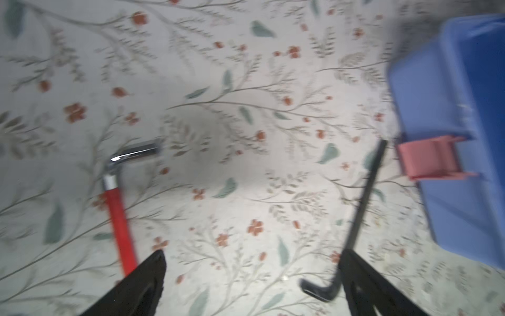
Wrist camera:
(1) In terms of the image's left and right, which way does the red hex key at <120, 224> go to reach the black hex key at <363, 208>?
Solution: right
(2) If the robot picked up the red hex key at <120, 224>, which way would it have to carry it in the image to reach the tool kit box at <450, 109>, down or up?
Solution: up
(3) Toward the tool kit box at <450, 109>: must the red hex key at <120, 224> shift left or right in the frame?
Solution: right
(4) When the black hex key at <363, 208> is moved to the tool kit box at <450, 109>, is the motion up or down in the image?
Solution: up
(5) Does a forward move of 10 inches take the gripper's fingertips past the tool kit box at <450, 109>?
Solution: yes
